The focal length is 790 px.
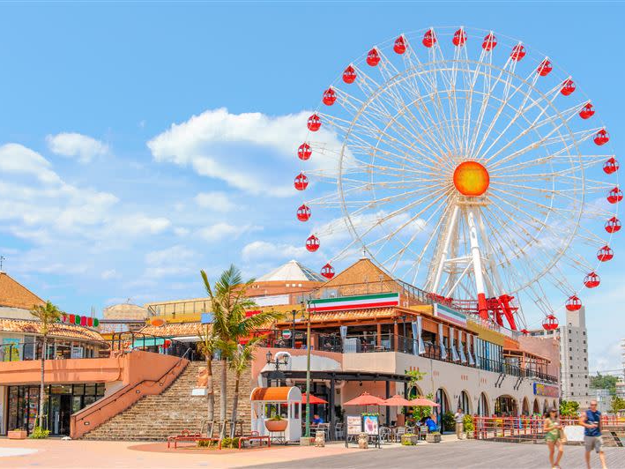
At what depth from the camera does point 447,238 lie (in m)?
56.6

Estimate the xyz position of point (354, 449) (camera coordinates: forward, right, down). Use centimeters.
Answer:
(3125, 168, 854)

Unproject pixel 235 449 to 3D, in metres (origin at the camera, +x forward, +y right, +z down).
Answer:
(29.91, -2.92, 8.18)

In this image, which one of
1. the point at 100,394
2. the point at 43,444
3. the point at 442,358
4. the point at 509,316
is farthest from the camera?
the point at 509,316

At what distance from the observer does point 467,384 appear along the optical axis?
174 ft

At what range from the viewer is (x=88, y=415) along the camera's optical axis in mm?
36413

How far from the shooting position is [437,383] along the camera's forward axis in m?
47.5

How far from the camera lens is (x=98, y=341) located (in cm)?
5594

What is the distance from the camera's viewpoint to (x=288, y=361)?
3690cm

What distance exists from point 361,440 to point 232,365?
620 cm

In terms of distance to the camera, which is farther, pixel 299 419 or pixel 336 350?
pixel 336 350

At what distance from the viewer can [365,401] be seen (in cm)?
3521

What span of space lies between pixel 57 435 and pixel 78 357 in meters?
4.17

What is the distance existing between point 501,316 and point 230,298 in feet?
130

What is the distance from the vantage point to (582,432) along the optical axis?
36.0m

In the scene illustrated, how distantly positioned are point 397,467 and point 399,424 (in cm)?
2000

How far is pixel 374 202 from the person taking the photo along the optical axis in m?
54.6

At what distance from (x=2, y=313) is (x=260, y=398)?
28.4 m

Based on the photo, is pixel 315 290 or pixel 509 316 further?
pixel 509 316

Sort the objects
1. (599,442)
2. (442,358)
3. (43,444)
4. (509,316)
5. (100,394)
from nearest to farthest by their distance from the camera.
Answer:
(599,442) → (43,444) → (100,394) → (442,358) → (509,316)

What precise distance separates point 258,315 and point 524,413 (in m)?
44.9

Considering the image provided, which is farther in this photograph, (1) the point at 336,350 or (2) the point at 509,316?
(2) the point at 509,316

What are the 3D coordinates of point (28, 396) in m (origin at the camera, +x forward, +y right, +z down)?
(41.90, -15.19, 8.66)
